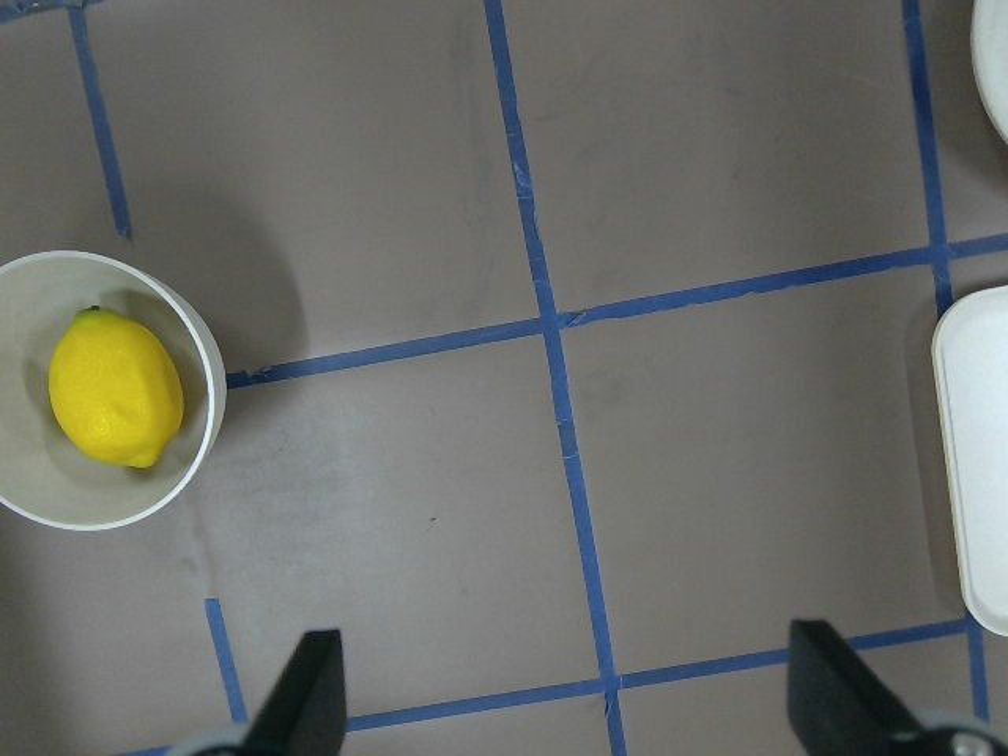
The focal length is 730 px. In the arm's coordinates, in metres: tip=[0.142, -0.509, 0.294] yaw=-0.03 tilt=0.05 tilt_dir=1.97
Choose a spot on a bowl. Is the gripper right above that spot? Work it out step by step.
Bowl: at (51, 484)
Spot straight below the gripper: (538, 438)
Gap right in the image ≈ -0.279 m
Gap up in the image ≈ -0.015 m
Image right, in the arm's axes = (cos(yaw), sin(yaw)) = (cos(-0.03), sin(-0.03)) = (1.000, -0.030)
Image up, in the arm's axes = (-sin(yaw), cos(yaw)) = (0.030, 1.000)
Move = gap right * image right + gap up * image up = -0.279 * (1.000, -0.030) + (-0.015) * (0.030, 1.000) = (-0.279, -0.007) m
Goal = tip + move = (0.142, -0.509) + (-0.279, -0.007) = (-0.137, -0.516) m
Length of the move = sqrt((-0.279)^2 + (-0.007)^2) = 0.279 m
Lined up (within 0.02 m)? 0.279 >= 0.02, so no
